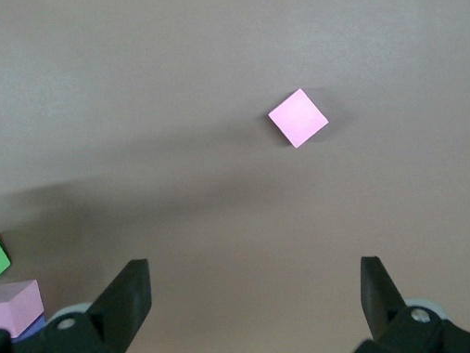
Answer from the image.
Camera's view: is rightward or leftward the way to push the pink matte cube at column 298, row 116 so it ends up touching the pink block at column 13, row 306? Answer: leftward
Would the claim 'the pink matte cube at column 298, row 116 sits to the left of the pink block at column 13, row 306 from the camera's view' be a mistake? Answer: yes
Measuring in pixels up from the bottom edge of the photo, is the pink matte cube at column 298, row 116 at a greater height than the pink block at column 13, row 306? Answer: yes
